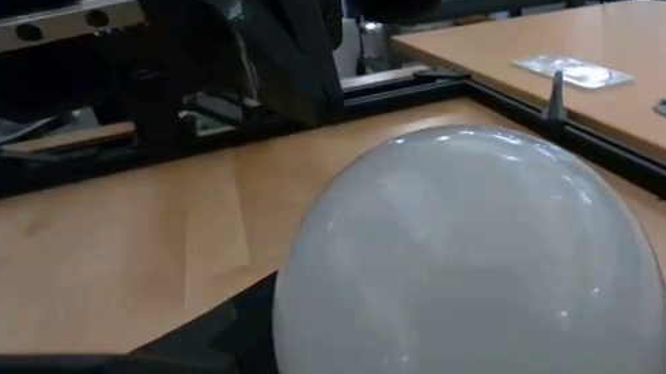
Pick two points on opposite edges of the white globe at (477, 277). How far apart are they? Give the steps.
True size ≈ 6.0 cm
Edge pixels: (279, 277), (659, 277)
Size in the image = 659 − 279 = 380 px
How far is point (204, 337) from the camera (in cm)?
6.3
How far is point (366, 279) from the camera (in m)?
0.063
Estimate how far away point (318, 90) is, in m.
0.129
